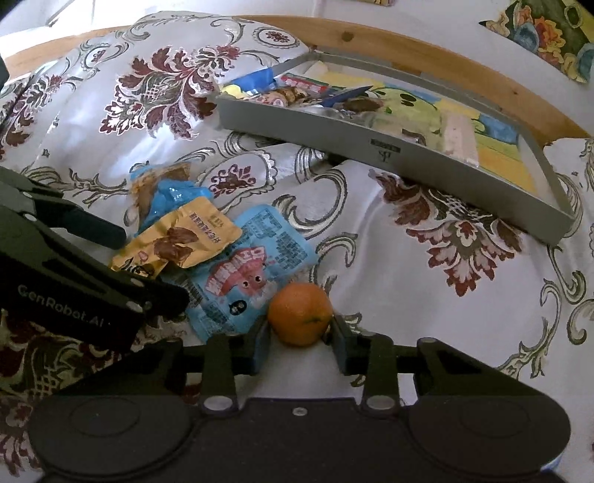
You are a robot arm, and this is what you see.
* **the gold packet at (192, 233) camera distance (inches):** 7
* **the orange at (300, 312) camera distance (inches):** 6
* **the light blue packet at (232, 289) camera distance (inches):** 6
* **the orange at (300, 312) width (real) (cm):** 3
